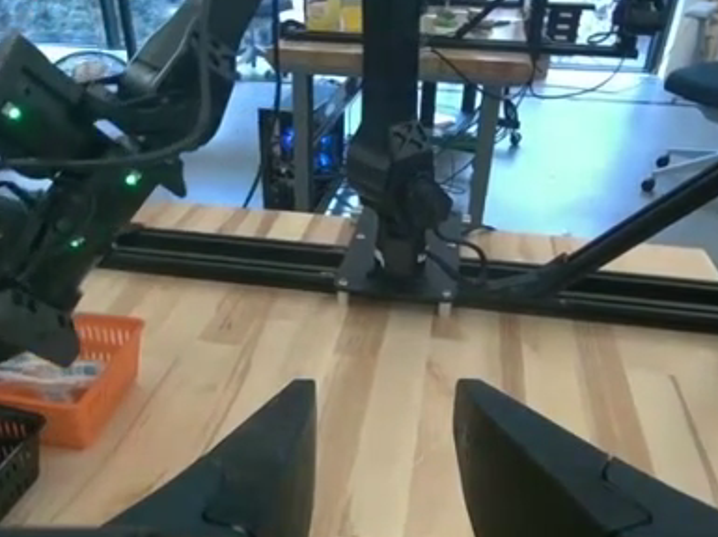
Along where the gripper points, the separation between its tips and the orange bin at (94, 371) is 342 mm.
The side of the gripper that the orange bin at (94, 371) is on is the left.
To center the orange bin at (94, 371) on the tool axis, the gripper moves 210 mm to the left and 167 mm down.
